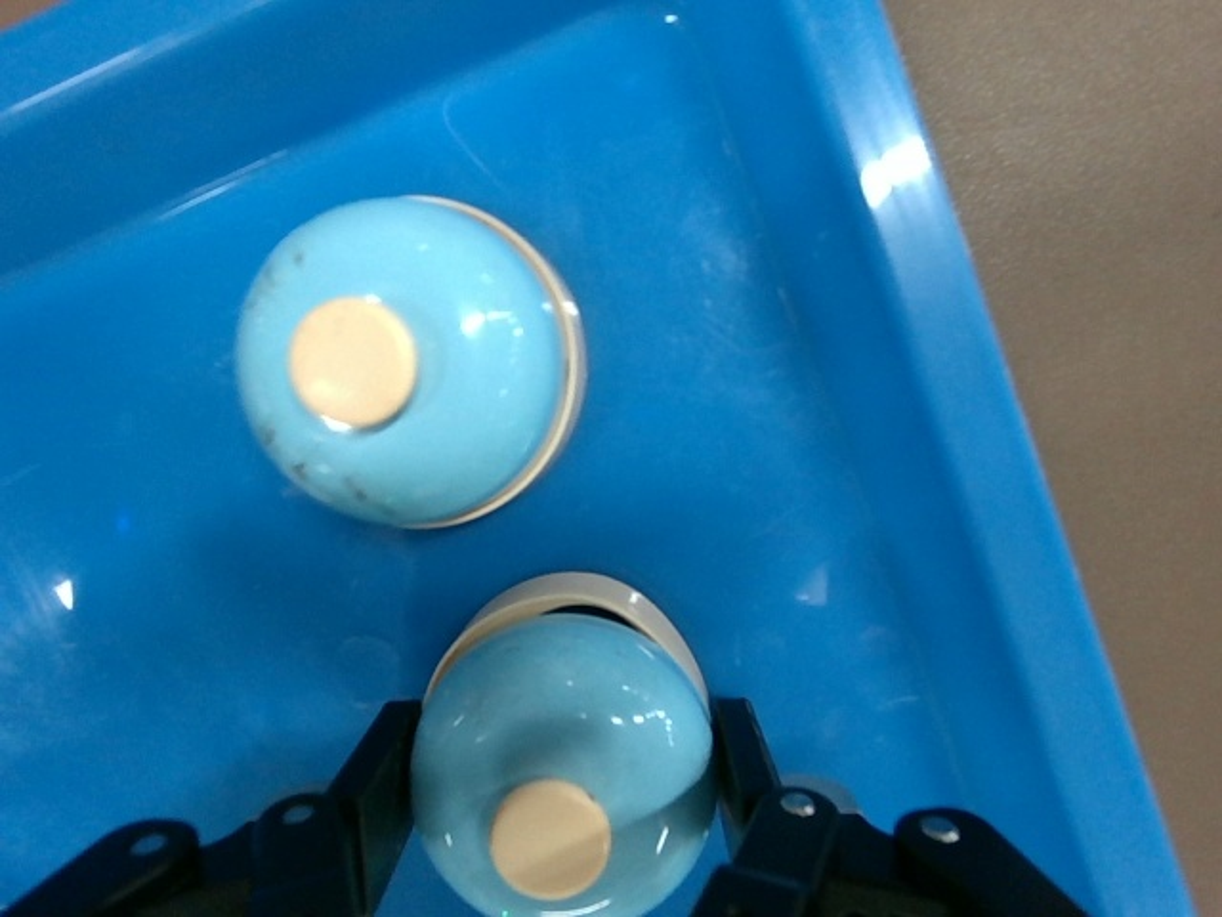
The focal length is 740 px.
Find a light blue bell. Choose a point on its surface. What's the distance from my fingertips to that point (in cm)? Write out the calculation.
Where the fingertips would meet: at (567, 730), depth ≈ 16.4 cm
Light blue bell: at (575, 717), depth ≈ 12.4 cm
Forward = object depth − fingertip depth = 12.4 − 16.4 = -4.0 cm
Right of the fingertips ≈ 0.4 cm
Down from the fingertips ≈ -1.7 cm
Straight-line distance = √(forward² + right² + down²) = √((-4.0)² + 0.4² + (-1.7)²) = 4.4 cm
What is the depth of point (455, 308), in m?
0.12
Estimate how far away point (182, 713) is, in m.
0.17
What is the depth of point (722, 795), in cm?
13.5
